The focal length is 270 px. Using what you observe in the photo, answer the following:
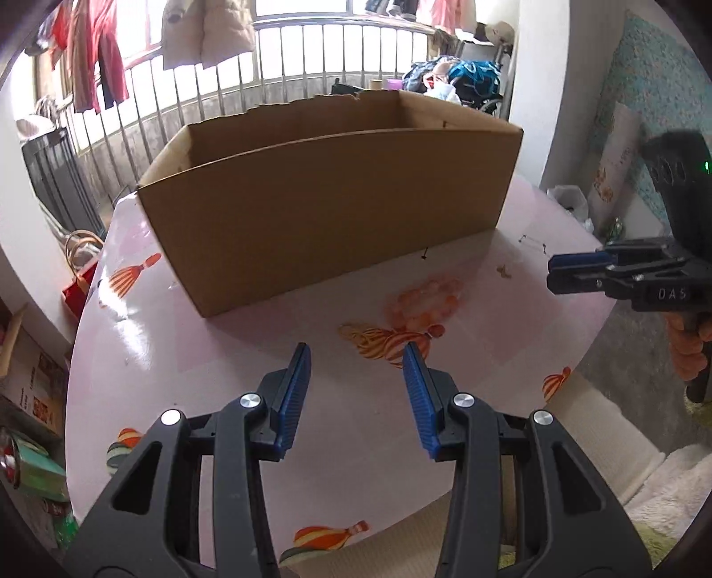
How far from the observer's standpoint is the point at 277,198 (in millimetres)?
146

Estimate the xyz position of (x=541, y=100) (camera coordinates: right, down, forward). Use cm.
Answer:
(82.6, -82.7, 80.6)

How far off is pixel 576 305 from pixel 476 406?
0.671ft

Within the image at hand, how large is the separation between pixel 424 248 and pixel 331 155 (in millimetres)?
129

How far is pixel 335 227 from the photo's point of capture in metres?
0.179

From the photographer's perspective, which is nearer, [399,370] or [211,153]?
[399,370]

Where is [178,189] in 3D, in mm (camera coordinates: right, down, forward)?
(-94, -49, 114)

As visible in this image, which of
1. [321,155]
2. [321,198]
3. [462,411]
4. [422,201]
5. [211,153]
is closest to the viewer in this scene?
[462,411]

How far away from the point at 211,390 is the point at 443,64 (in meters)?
1.761

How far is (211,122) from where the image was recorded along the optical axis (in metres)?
0.250

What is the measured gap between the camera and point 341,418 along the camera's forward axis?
140 millimetres

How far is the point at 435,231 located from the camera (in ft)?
0.744

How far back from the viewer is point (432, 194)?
19.4cm

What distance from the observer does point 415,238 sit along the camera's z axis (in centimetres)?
22.3

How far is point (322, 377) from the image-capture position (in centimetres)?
15.7

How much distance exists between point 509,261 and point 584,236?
0.171 meters

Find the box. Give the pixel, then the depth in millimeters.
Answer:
(329, 213), 169 millimeters

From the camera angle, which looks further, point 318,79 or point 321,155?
point 318,79
